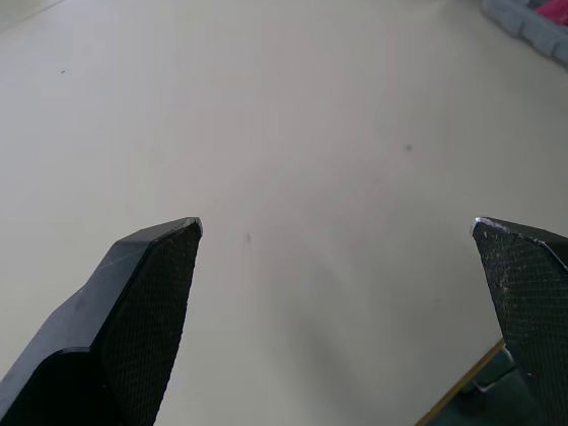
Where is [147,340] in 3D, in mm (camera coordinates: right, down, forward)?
(-24, 22, 71)

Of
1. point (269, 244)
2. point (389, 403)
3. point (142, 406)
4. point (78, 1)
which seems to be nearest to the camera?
point (142, 406)

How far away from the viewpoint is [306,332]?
6.73 inches

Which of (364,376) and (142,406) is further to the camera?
(364,376)

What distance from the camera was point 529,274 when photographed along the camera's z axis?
76 millimetres

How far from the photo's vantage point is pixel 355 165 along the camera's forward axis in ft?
0.700

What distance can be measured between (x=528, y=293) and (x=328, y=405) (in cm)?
10.7

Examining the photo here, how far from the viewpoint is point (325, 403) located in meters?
0.159

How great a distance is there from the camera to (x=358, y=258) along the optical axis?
7.32 inches

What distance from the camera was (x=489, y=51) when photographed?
247 mm

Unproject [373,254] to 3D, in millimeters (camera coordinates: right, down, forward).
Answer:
(42, 19, 186)

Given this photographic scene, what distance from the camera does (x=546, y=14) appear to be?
0.768ft

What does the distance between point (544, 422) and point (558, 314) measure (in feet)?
0.065

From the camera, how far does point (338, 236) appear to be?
0.193 metres

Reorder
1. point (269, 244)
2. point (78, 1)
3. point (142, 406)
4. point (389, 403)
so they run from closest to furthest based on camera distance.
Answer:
point (142, 406) < point (389, 403) < point (269, 244) < point (78, 1)

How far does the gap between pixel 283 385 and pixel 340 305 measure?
0.041 meters

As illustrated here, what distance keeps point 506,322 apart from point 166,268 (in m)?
0.071

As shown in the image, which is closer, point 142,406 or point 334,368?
point 142,406

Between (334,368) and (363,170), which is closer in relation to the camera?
(334,368)

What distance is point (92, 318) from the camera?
6.0 centimetres

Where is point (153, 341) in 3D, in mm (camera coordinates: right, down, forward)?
(-23, 23, 73)

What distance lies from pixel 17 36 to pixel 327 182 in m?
0.272

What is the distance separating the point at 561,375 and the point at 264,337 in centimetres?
11.9
